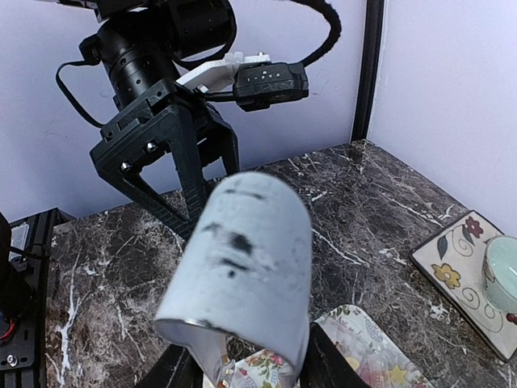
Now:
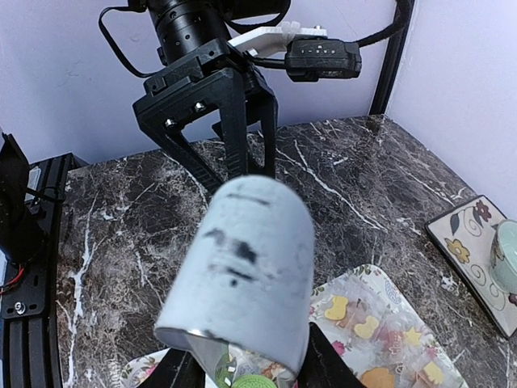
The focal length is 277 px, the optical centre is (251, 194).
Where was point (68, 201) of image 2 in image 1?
[54, 257]
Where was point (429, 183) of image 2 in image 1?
[414, 207]
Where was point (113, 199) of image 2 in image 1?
[95, 254]
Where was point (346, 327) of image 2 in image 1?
hidden
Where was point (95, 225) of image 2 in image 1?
[79, 281]
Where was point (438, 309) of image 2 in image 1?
[427, 341]
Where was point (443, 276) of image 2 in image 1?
[432, 305]
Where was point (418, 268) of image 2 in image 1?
[403, 301]
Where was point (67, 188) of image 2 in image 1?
[53, 244]
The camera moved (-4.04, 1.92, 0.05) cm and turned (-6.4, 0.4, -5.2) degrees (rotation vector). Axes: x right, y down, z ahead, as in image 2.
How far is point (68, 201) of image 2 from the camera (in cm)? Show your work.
Same point in image 1: (54, 257)
Lens distortion: too large to triangulate
Estimated depth ~ 35.2 cm
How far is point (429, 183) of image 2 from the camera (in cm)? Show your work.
Same point in image 1: (414, 207)
Lens distortion: too large to triangulate
Estimated depth ~ 43.2 cm
